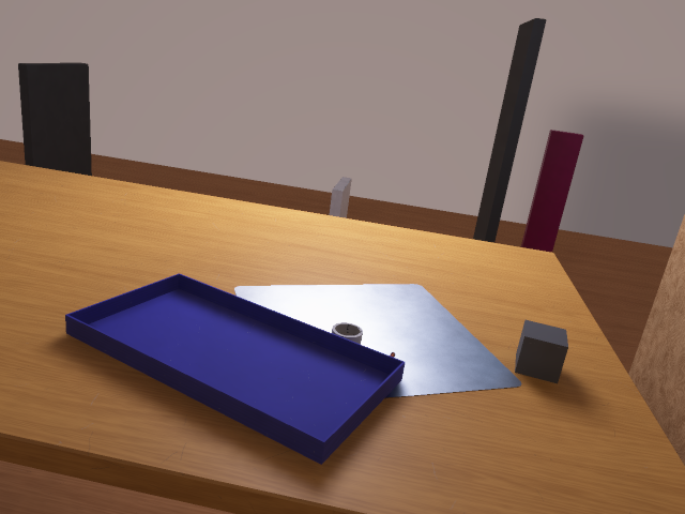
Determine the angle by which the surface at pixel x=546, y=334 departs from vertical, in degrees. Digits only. 90
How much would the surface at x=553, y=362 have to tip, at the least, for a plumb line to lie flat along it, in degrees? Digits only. 0
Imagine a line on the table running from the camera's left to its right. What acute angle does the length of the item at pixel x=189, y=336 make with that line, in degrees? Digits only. 30
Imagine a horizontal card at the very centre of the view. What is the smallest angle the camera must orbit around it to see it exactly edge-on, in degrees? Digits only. 20
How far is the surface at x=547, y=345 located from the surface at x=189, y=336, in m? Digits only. 0.41
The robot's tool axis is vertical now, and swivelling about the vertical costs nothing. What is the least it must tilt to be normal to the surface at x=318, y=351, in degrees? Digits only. 2
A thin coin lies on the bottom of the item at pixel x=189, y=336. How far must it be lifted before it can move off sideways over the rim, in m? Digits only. 0.02
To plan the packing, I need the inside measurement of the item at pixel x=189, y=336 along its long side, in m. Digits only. 0.33
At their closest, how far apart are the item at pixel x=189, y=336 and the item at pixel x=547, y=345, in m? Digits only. 0.15
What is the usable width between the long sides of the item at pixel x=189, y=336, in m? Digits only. 0.16
